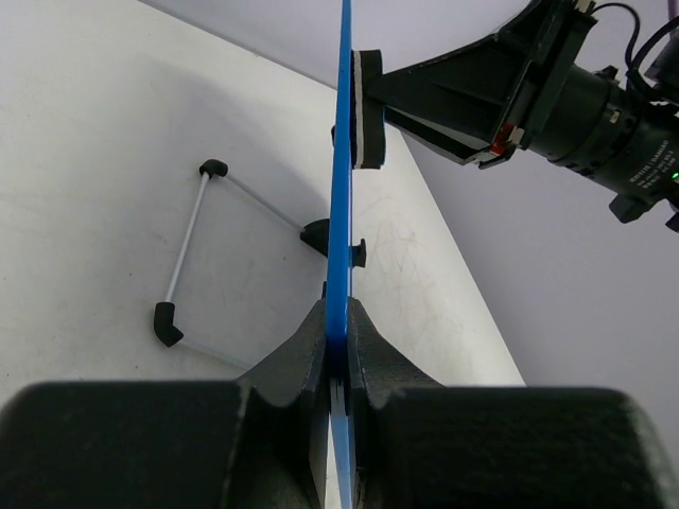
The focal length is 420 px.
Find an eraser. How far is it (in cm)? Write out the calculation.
Location: (367, 108)
Edges: (365, 51), (369, 168)
Apparent span = √((369 − 365)² + (168 − 51)²) = 117 px
True span ≈ 6.8 cm
Depth = focal length × true span ÷ apparent span = 420 × 6.8 ÷ 117 = 24.4 cm
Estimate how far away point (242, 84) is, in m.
0.428
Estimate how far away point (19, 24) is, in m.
0.252
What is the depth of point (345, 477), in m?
0.174
